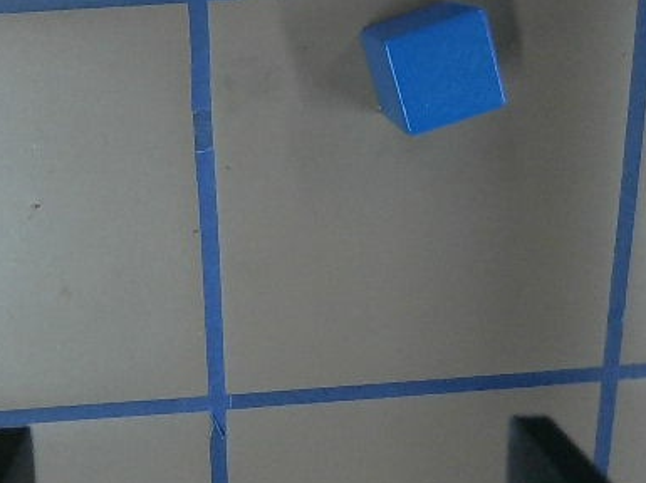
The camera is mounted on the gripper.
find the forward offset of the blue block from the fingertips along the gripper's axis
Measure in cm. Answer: That'd be 21.2 cm.
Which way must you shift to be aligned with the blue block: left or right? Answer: Looks like right.
